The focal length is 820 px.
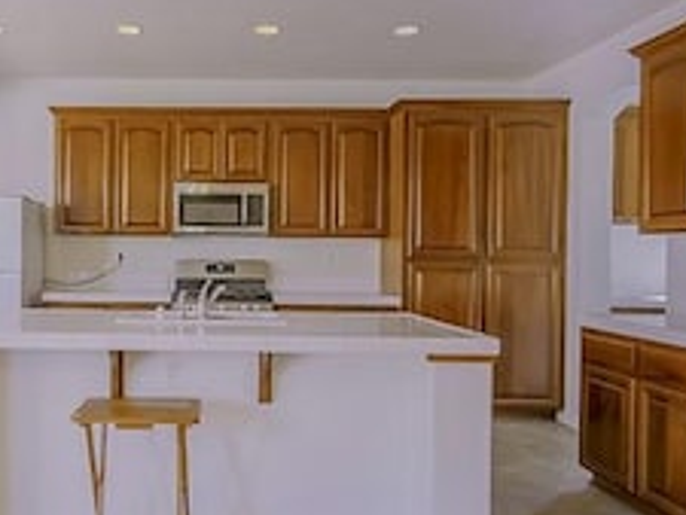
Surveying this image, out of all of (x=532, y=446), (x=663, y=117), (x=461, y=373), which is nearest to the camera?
(x=461, y=373)

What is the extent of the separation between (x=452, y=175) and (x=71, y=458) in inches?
141

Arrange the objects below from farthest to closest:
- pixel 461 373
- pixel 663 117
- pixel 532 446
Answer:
pixel 532 446 → pixel 663 117 → pixel 461 373

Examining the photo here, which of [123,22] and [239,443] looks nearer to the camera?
[239,443]

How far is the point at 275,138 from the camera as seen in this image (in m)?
5.99

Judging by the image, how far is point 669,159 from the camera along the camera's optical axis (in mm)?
4184

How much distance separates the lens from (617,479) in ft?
14.2

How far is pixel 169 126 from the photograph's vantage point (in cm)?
580

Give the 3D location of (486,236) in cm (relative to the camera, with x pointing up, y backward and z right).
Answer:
(14, -607, 87)

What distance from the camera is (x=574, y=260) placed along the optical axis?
244 inches

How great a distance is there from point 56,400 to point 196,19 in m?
2.38

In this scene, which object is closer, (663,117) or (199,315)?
(199,315)

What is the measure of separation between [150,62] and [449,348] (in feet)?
10.7

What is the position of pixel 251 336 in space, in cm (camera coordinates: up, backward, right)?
(-29, -306, -35)

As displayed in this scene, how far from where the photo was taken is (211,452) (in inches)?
132

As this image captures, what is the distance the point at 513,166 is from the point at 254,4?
7.95 feet

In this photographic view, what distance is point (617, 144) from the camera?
21.6 feet

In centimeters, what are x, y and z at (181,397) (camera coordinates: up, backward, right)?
(-57, -329, -66)

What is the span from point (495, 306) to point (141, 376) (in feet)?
11.0

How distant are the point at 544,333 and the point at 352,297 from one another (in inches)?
50.0

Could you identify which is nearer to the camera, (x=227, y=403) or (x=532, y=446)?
(x=227, y=403)

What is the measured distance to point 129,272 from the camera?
6.04 metres

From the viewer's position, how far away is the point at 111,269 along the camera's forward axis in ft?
19.7
